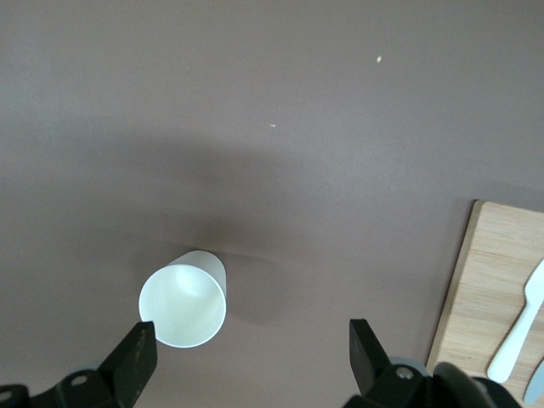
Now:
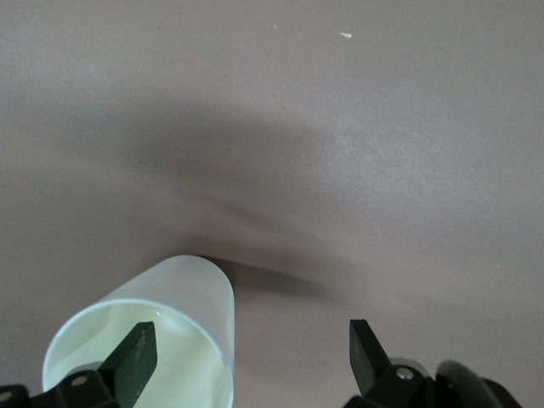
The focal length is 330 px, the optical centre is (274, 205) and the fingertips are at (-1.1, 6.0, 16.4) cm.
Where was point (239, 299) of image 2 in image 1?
[230, 276]
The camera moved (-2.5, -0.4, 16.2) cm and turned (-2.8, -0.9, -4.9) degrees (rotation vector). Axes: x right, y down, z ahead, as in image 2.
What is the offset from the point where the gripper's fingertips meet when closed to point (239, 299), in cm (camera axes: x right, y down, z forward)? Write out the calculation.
Match in image 1: (230, 276)
Lens distortion: small
Without the rotation = (230, 276) rotated by (2.8, 0.9, 4.9) degrees = (230, 255)
Disparity in y = 255 - 299 = -44 px
Pixels from centre = 255 - 205 = 50 px
Depth = (focal length × move down - pixels from centre × move ahead) / disparity = (330 × (-0.4) - 50 × 16.2) / (-44) = (-132 - 810) / (-44) = -942 / (-44) = 21.4 cm
Right of the camera = (x - centre x) × depth / focal length = (239 - 274) × 21.4 / 330 = -2.3 cm
Down from the camera = (y - centre y) × depth / focal length = (299 - 205) × 21.4 / 330 = 6.1 cm
From the fingertips = (right, down, depth) - fingertips = (-2.3, 6.1, 21.4) - (-1.1, 6.0, 16.4) = (-1.2, 0.1, 5.0) cm
If I closed now, would that point be between the fingertips? no
